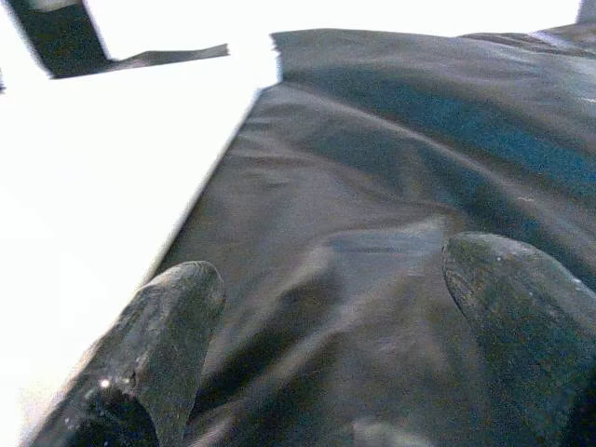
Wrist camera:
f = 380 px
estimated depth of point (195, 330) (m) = 0.075
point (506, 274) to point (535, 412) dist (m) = 0.023
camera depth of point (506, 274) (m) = 0.071
